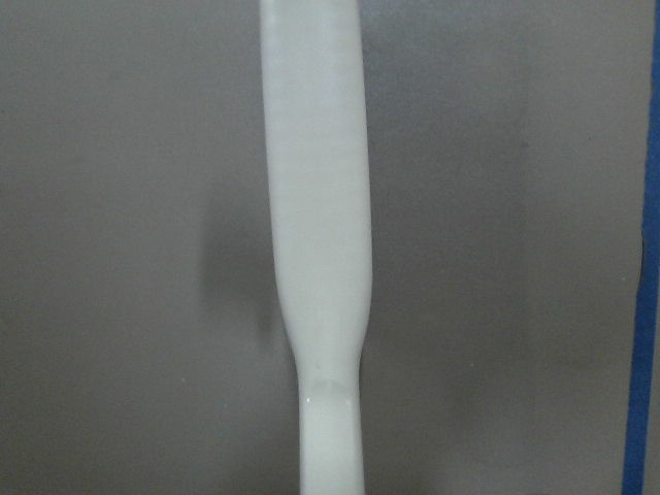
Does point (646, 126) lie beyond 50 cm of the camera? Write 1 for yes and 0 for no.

0

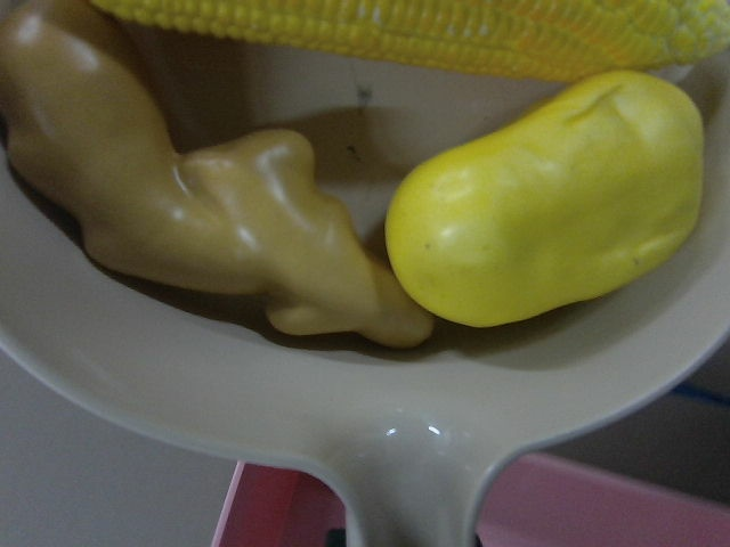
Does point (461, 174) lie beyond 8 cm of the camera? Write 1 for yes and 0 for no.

1

